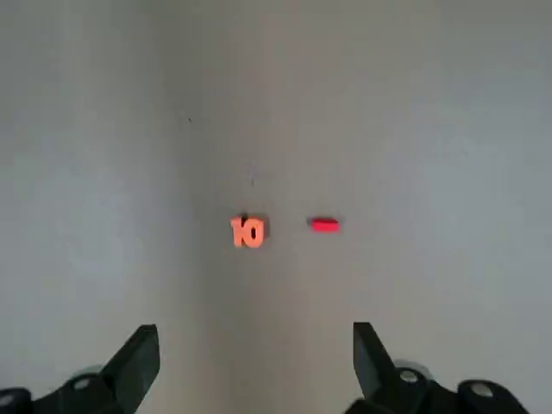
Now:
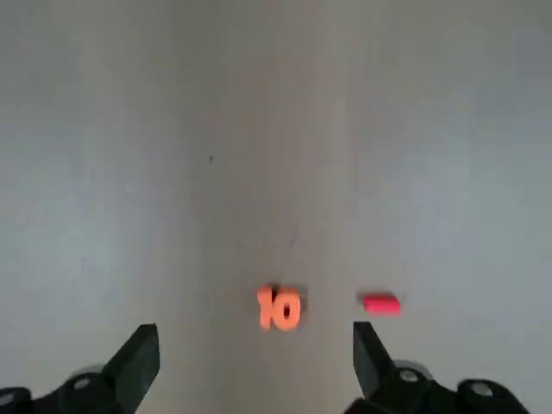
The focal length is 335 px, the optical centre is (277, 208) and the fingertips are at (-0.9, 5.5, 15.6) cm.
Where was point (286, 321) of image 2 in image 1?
[254, 240]
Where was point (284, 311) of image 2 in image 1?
[251, 233]
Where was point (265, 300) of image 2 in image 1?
[236, 225]
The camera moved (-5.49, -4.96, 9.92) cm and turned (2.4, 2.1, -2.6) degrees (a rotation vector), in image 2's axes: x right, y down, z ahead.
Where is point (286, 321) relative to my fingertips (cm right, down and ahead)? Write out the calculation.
Same point in image 1: (254, 240)
Lens distortion: small
Corrected for the turn = (254, 240) rotated by (-2.4, -2.1, 2.6) degrees = (240, 253)
Parallax in y = 253 - 321 = -68 px
Pixels from centre = 253 - 208 = 45 px
Depth = (focal length · move down - pixels from centre · move ahead) / parallax = (335 · (-4.96) - 45 · 9.92) / (-68) = (-1661.6 - 446.4) / (-68) = -2108 / (-68) = 31.0 cm
Right of the camera = (x - centre x) · depth / focal length = (286 - 277) · 31.0 / 335 = 0.8 cm
Down from the camera = (y - centre y) · depth / focal length = (321 - 208) · 31.0 / 335 = 10.5 cm
From the fingertips = (right, down, depth) - fingertips = (0.8, 10.5, 31.0) - (-0.9, 5.5, 15.6) = (1.7, 5.0, 15.4) cm
Between the fingers? no
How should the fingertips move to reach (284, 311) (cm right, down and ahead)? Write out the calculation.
Same point in image 1: (251, 233)
Lens distortion: small
Corrected for the turn = (251, 233) rotated by (-2.4, -2.1, 2.6) degrees = (237, 246)
Parallax in y = 246 - 311 = -65 px
Pixels from centre = 246 - 208 = 38 px
Depth = (focal length · move down - pixels from centre · move ahead) / parallax = (335 · (-4.96) - 38 · 9.92) / (-65) = (-1661.6 - 376.96) / (-65) = -2038.56 / (-65) = 31.4 cm
Right of the camera = (x - centre x) · depth / focal length = (284 - 277) · 31.4 / 335 = 0.7 cm
Down from the camera = (y - centre y) · depth / focal length = (311 - 208) · 31.4 / 335 = 9.7 cm
From the fingertips = (right, down, depth) - fingertips = (0.7, 9.7, 31.4) - (-0.9, 5.5, 15.6) = (1.6, 4.2, 15.8) cm
Between the fingers? no
